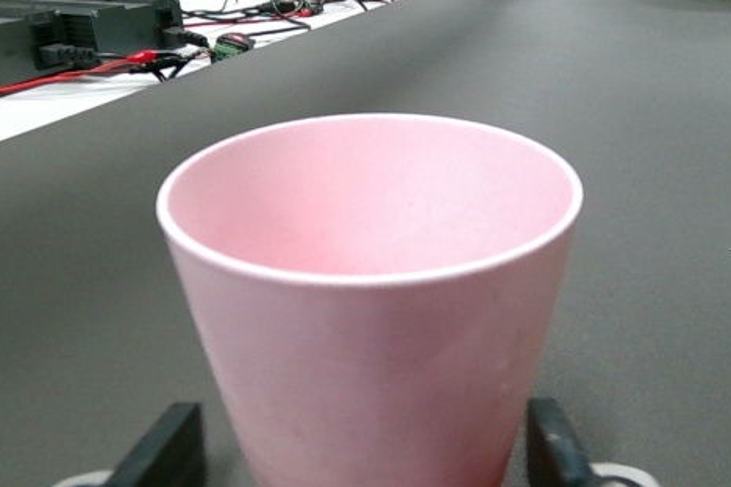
The distance from the fingertips to the cup located at column 367, row 259 is 5.2 cm.
